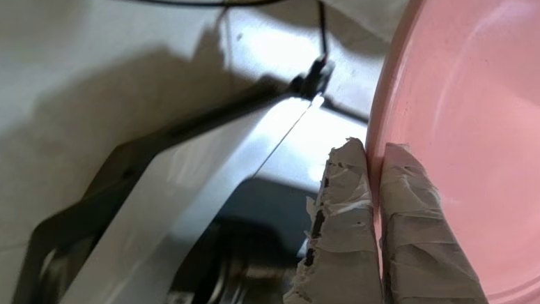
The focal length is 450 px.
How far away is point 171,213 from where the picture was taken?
479 mm

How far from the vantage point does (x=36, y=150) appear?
647mm

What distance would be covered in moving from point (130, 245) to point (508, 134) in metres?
0.40

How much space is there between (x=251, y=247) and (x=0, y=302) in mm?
424

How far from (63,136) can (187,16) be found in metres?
0.23

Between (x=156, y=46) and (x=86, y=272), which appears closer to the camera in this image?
(x=86, y=272)

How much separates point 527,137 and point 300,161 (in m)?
0.33

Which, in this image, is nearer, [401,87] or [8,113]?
[401,87]

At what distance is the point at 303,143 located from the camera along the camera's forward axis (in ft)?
1.62

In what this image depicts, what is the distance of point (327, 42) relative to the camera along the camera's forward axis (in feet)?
2.38

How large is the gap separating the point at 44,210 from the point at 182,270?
278mm

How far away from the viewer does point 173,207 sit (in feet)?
1.57

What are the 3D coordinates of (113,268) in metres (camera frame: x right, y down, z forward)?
(-0.159, 0.121, 0.484)

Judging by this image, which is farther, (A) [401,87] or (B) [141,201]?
(B) [141,201]

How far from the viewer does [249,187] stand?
1.611 ft

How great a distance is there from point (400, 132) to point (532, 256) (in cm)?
10.5

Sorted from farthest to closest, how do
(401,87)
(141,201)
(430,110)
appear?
(141,201) → (430,110) → (401,87)

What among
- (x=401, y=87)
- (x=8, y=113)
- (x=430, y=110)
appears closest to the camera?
(x=401, y=87)

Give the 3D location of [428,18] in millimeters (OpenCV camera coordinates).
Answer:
(48, -41, 135)

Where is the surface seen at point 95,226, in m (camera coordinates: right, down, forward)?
(-0.171, 0.075, 0.473)

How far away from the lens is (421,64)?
0.15m

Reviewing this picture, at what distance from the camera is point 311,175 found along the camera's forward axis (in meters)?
0.51

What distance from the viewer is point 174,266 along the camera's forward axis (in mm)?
498
